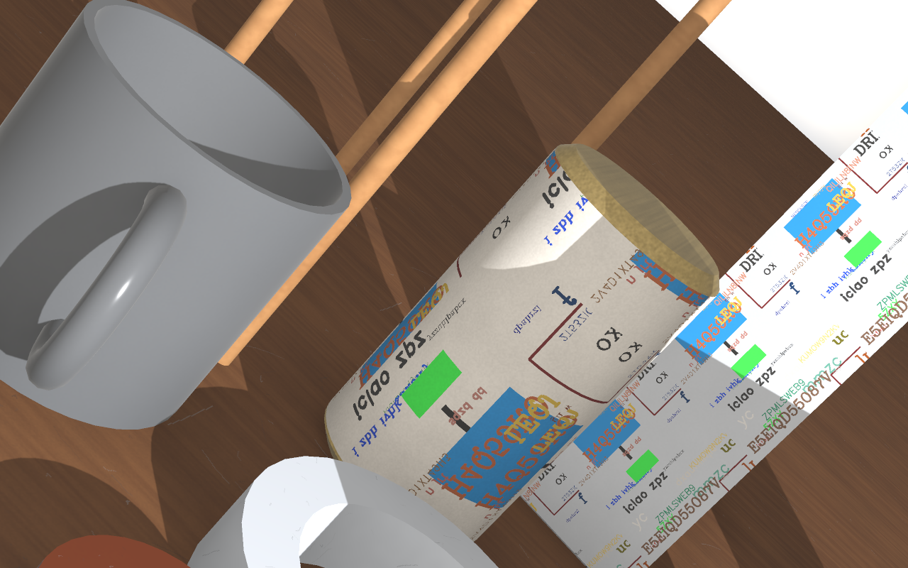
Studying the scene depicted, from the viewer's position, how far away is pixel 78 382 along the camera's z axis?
32.3 cm

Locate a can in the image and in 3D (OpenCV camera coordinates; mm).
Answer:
(523, 339), at (20, 16, 373)

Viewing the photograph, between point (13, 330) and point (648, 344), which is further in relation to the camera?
point (648, 344)

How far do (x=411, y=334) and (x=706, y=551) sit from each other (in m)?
0.245

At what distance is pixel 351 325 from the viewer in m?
0.498

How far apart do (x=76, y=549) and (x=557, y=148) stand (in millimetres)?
190

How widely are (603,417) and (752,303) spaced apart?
0.223 feet

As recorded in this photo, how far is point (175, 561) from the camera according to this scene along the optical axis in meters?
0.281

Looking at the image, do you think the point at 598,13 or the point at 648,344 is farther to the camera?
the point at 598,13

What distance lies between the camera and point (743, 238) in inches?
57.10

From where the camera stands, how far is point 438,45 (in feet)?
1.558

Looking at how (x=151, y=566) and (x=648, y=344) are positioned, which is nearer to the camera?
(x=151, y=566)

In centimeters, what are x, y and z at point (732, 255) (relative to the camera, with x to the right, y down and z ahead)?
(28.0, -2.9, 129.7)

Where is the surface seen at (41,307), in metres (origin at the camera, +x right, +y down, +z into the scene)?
(-0.100, 0.006, 0.313)

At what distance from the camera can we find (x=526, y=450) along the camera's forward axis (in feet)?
1.276

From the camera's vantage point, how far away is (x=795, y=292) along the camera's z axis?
442 millimetres

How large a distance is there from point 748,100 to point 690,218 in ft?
8.548

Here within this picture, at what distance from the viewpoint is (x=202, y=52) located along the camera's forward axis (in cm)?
36.8
